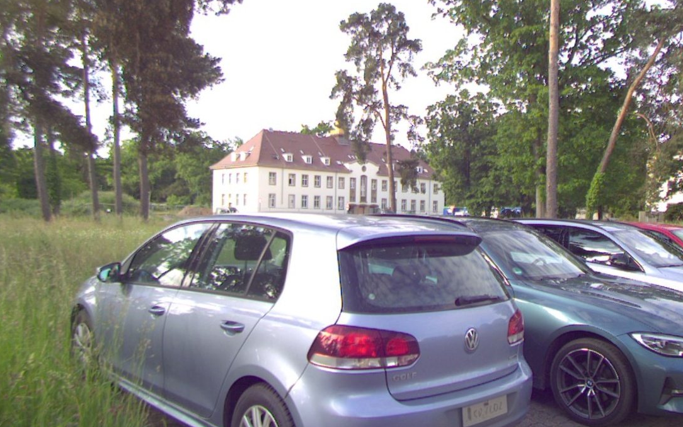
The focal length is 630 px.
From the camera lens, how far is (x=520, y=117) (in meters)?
52.0

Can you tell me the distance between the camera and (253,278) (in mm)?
3529

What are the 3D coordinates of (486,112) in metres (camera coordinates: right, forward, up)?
(17.90, 76.56, 11.94)

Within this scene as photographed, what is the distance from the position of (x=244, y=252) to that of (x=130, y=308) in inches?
47.6

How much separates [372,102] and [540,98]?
1994cm

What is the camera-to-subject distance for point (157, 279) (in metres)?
4.45

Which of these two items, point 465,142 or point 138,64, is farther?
point 465,142

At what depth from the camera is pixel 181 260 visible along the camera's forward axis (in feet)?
13.7

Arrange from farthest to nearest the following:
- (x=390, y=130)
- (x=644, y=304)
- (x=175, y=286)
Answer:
1. (x=390, y=130)
2. (x=644, y=304)
3. (x=175, y=286)

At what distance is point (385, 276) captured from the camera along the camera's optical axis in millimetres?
3341

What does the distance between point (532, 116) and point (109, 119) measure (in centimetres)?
4461

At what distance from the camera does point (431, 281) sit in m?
3.58

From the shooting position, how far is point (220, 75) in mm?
9111

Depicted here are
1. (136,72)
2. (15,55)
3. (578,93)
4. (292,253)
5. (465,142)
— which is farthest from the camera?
(465,142)

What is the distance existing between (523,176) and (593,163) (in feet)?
18.9

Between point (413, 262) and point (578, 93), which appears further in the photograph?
point (578, 93)

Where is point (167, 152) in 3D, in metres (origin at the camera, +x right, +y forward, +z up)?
(-13.97, 51.14, 4.65)

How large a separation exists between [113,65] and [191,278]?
7191 millimetres

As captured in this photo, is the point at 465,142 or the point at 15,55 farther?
the point at 465,142

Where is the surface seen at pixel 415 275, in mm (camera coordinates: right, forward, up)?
(413, 3456, -334)

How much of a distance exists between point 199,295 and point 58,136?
6909 mm

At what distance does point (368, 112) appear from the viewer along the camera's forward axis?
6244 cm

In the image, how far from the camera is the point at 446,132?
253 feet
